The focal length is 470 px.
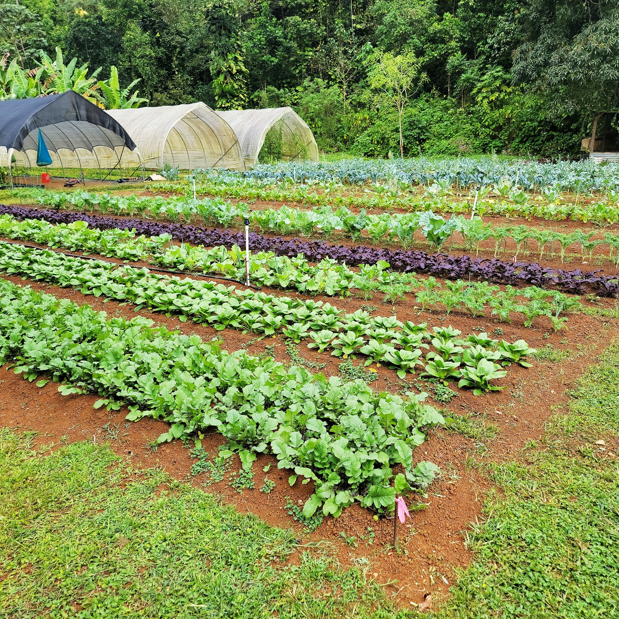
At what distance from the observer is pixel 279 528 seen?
8.55 feet

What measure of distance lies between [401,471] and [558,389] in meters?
1.72

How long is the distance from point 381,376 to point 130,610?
252 cm

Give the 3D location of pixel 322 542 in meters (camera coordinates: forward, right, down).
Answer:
(2.51, 0.07, 1.25)

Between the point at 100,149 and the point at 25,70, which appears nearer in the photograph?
the point at 100,149

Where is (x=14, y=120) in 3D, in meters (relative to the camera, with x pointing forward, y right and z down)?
(12.92, -8.11, -5.21)

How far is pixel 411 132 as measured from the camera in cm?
2747

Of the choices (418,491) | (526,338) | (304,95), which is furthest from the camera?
(304,95)

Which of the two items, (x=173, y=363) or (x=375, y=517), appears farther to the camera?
(x=173, y=363)

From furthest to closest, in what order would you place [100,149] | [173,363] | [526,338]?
[100,149]
[526,338]
[173,363]

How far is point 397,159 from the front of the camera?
1948 centimetres

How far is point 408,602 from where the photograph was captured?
2209mm

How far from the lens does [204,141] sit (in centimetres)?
2197

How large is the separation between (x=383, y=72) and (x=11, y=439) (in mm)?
24465

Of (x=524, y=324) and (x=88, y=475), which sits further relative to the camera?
(x=524, y=324)

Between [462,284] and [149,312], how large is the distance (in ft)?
12.2

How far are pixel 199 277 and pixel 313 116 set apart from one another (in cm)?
2685

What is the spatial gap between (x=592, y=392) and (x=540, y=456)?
1.04 meters

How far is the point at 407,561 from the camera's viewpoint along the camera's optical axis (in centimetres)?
241

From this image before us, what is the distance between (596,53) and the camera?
16.6 metres

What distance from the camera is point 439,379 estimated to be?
4.02 meters

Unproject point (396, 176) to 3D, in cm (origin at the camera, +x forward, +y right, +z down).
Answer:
(1448, 267, -411)

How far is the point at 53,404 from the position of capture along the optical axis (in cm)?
383
